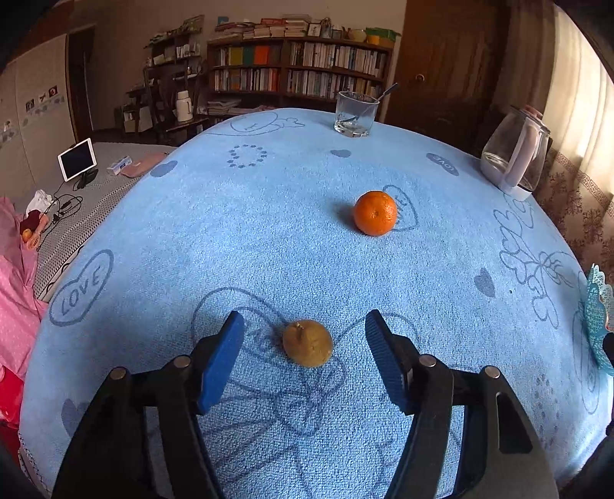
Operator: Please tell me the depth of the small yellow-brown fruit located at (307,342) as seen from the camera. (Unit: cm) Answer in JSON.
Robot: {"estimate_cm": 11.4}
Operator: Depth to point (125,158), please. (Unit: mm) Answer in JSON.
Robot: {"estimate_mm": 903}
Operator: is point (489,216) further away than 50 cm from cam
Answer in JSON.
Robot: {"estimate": false}
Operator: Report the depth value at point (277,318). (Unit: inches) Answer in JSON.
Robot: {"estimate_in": 5.7}
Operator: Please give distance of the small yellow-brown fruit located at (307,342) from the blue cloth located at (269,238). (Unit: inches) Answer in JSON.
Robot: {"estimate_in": 3.9}
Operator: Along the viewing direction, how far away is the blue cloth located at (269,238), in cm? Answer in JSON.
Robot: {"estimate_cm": 18.8}
